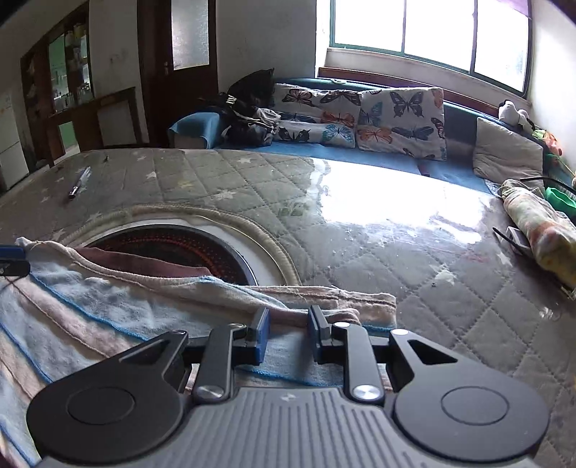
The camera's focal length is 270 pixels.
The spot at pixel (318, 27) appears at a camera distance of 138.7 cm.
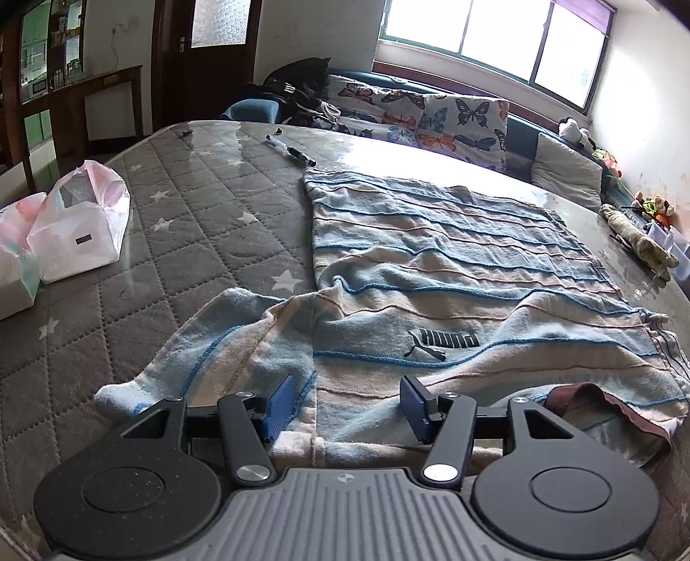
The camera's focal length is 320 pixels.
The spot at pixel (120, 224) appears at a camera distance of 23.6 cm.
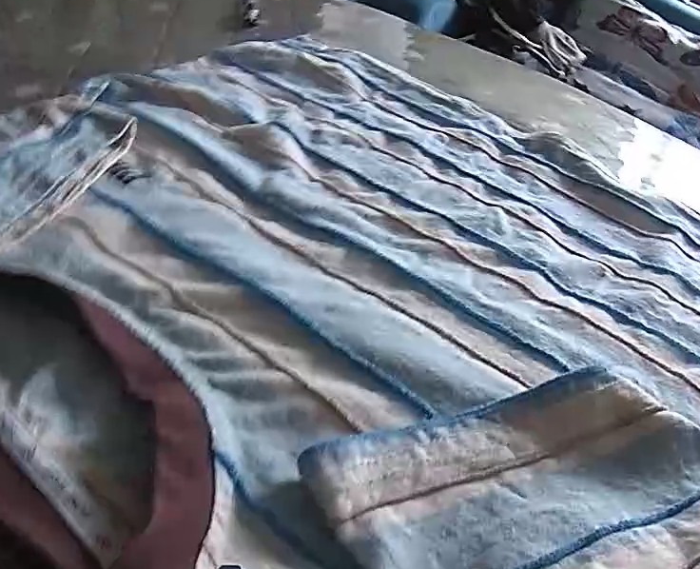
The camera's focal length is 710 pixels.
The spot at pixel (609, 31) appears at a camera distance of 181.3 cm.
